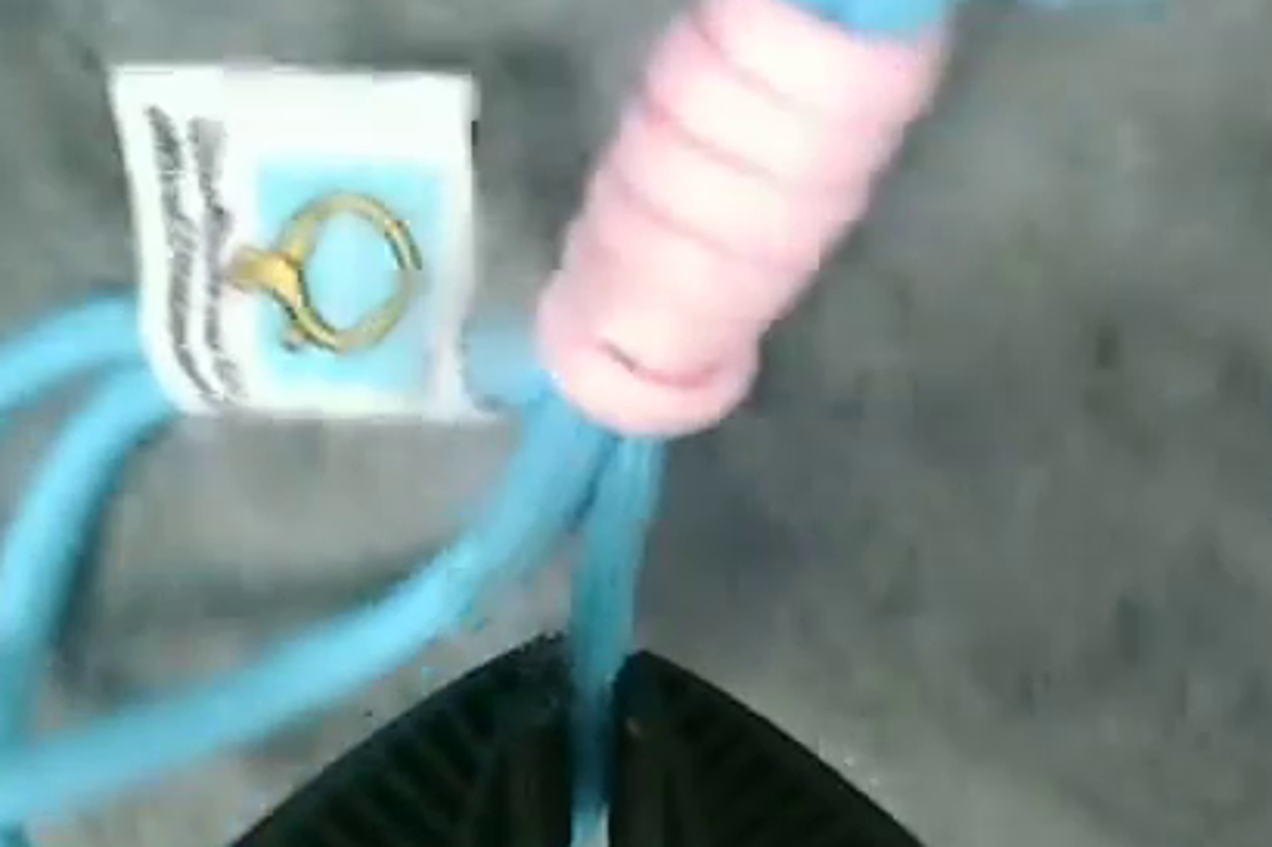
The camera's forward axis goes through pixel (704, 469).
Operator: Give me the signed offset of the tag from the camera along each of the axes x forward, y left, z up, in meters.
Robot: 0.114, 0.032, 0.022
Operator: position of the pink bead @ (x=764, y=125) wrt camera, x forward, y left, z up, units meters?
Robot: 0.092, -0.004, 0.023
